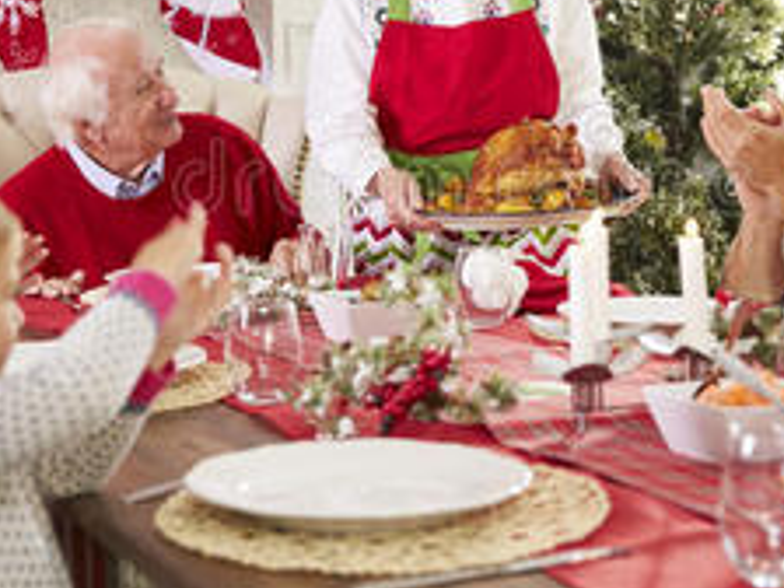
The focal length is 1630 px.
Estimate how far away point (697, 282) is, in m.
1.712
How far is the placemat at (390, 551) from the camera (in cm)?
123.2
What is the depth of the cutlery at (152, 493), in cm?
139.5
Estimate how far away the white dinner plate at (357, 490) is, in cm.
133.2
